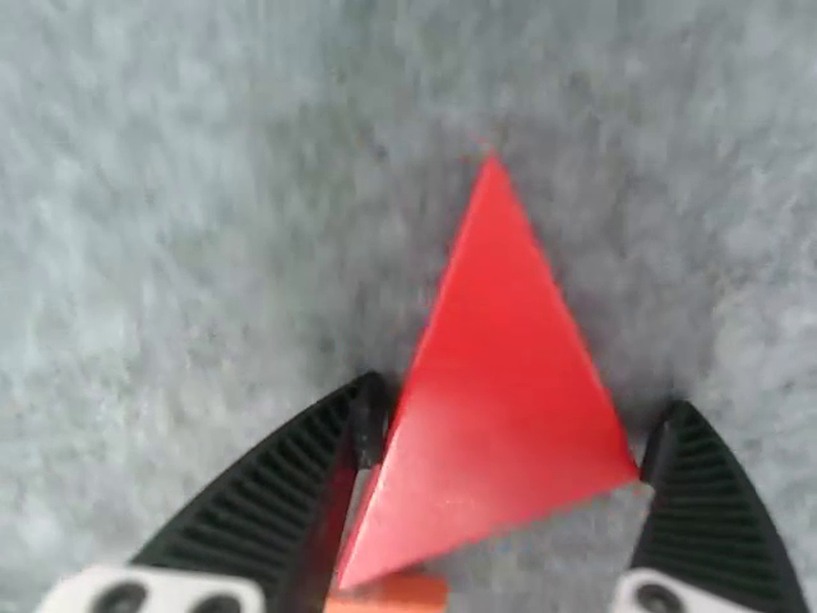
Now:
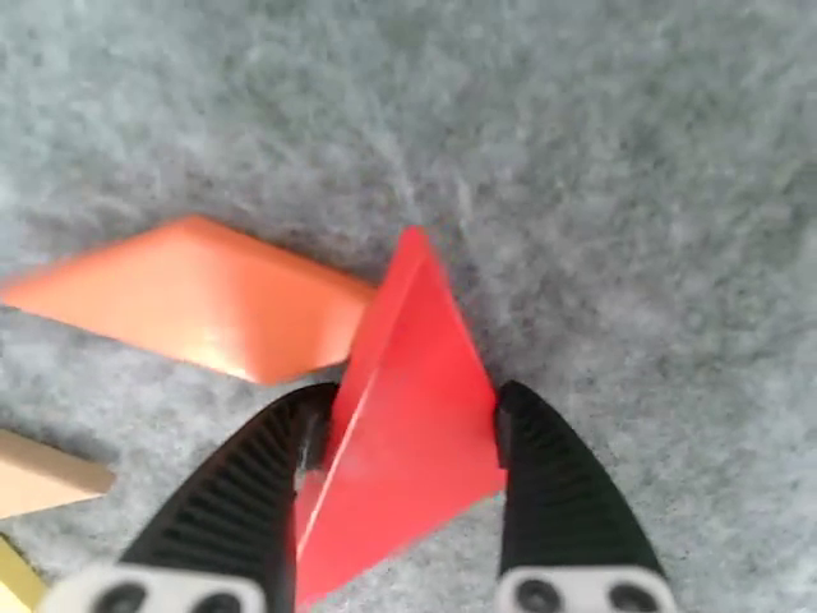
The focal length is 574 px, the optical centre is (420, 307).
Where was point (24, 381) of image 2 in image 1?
out of view
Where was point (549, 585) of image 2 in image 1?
on the gripper
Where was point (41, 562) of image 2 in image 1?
out of view
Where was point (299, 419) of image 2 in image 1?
on the gripper
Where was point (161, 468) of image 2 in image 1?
out of view
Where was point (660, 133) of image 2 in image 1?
[547, 561]
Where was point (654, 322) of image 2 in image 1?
out of view
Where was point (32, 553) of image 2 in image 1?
out of view
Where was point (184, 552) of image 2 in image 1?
on the gripper
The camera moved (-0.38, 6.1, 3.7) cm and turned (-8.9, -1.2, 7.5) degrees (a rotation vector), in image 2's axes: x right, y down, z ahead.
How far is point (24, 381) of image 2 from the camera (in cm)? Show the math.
Same point in image 1: out of view, so can't triangulate
Depth ≈ 12.4 cm
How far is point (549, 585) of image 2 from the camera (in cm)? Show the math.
Same point in image 1: it moves with the camera, so can't triangulate
Depth ≈ 7.5 cm
